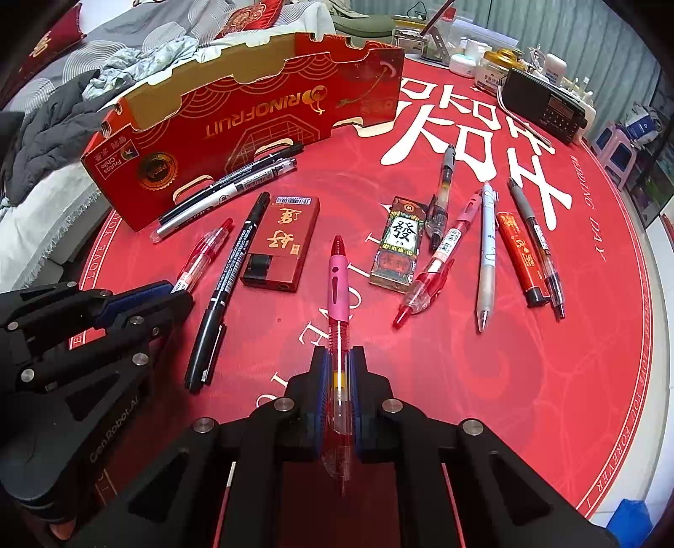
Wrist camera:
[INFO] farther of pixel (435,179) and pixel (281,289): Pixel (435,179)
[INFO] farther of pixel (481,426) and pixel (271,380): Pixel (271,380)
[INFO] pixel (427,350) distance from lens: 13.0 cm
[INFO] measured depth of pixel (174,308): 12.2 cm
